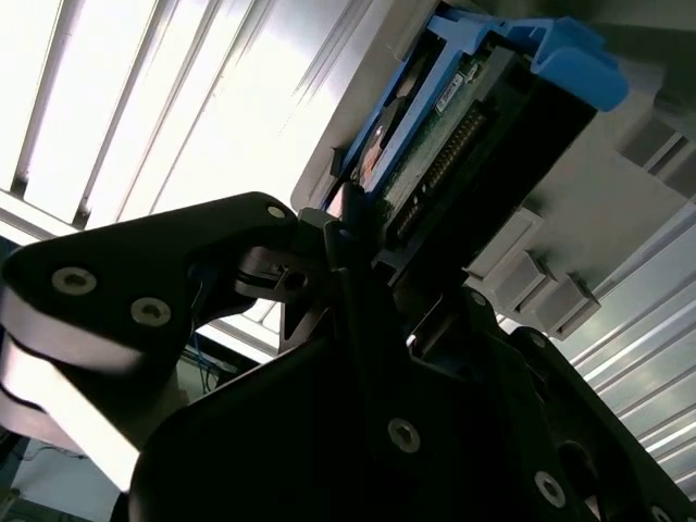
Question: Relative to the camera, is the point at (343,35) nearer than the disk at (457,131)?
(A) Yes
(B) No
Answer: B

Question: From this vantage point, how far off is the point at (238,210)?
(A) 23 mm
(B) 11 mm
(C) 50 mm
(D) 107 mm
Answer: D

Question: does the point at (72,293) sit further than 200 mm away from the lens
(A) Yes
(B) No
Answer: B

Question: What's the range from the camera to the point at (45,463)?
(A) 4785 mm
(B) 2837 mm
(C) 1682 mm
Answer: C

